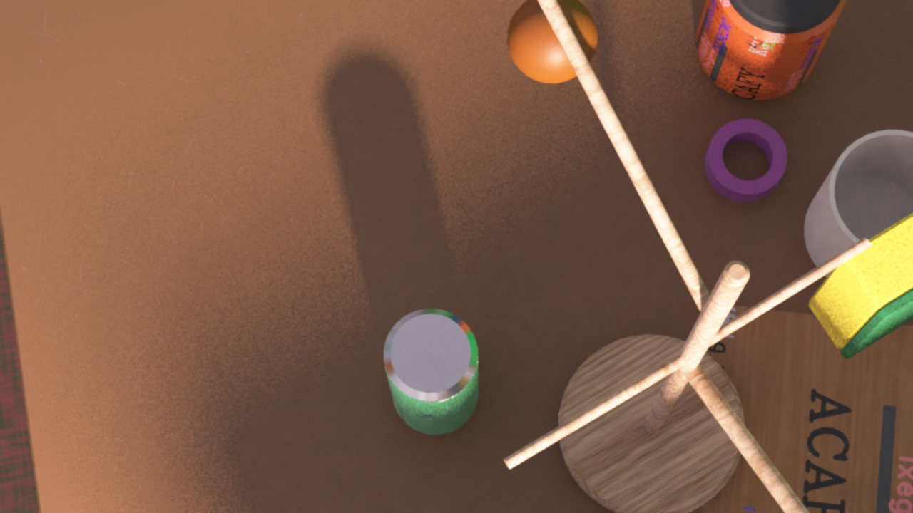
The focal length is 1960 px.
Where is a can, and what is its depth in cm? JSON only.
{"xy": [432, 370], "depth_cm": 109.0}
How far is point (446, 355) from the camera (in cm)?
109.2
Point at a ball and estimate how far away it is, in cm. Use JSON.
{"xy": [543, 43], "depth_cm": 86.8}
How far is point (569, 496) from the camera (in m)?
1.206
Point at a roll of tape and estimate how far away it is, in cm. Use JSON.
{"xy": [757, 137], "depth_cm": 124.6}
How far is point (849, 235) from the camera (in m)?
1.149
